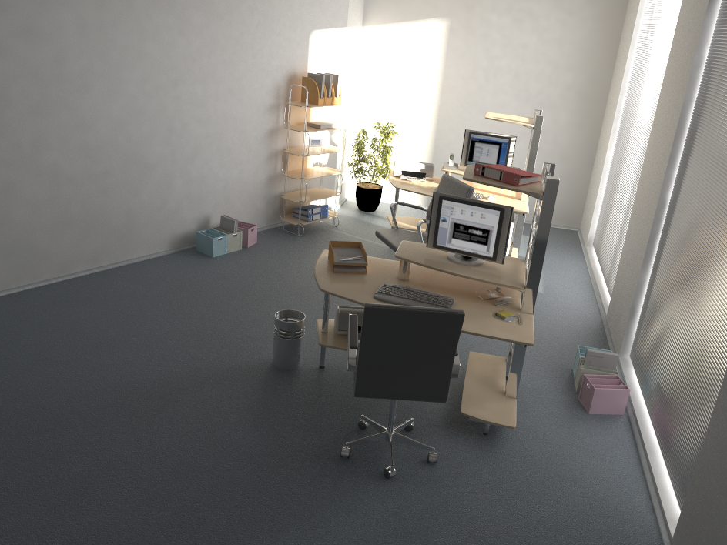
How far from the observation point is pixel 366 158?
26.9 feet

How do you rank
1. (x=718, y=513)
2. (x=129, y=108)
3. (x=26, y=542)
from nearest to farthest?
1. (x=718, y=513)
2. (x=26, y=542)
3. (x=129, y=108)

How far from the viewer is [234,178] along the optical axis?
272 inches

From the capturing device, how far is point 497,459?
13.0 ft

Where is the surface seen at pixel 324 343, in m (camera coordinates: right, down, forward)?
(-0.26, 0.47, 4.50)

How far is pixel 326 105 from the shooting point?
23.1 feet

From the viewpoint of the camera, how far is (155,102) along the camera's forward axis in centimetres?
595

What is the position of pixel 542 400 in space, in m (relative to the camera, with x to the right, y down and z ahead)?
(1.21, 0.87, 4.62)

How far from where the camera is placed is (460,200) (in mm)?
4288

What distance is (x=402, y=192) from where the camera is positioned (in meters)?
8.87

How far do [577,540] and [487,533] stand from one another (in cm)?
46

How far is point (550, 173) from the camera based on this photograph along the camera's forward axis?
4.29 metres

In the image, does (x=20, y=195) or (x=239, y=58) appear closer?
(x=20, y=195)

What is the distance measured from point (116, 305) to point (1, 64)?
6.34 feet

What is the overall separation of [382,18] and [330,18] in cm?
112

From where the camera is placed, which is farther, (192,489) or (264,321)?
(264,321)

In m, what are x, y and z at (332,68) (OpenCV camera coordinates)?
(-0.35, -2.27, 7.55)

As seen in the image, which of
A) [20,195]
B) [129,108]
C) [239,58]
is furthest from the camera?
[239,58]

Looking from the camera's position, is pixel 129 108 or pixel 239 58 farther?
pixel 239 58

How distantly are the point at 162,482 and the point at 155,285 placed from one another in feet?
8.46

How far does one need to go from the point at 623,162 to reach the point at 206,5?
4197mm

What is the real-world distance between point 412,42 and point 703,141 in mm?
4732

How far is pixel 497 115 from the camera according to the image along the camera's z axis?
6811 millimetres
